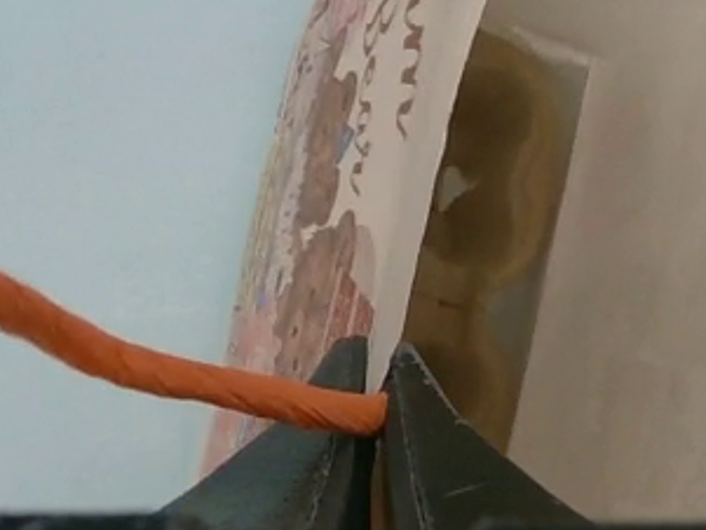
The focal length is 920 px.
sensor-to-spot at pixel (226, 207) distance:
38.8 cm
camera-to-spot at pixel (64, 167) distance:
38.3 cm
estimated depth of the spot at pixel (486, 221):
35.0 cm
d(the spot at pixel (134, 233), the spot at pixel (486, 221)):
14.6 cm
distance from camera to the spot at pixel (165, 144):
38.7 cm
